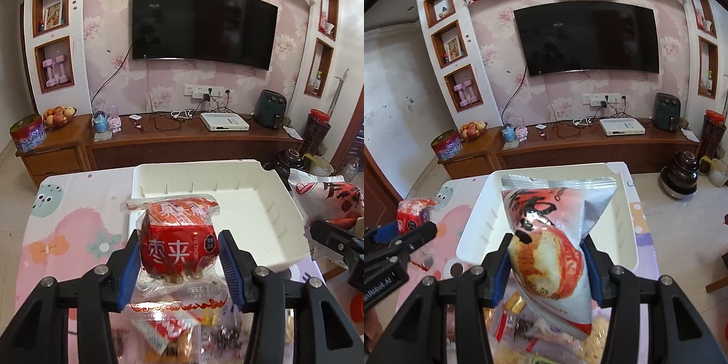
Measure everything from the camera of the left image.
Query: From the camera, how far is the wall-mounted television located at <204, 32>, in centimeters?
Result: Roughly 99.6 centimeters from the viewpoint.
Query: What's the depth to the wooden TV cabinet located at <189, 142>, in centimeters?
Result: The depth is 123.7 centimeters.
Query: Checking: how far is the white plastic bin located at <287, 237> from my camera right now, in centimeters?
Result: Around 33.7 centimeters.
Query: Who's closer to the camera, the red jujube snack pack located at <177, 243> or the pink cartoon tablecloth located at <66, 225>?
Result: Looks like the red jujube snack pack.
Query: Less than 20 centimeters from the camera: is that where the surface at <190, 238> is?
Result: Yes
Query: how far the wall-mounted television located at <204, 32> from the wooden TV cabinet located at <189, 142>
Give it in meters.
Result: About 0.822 meters apart.
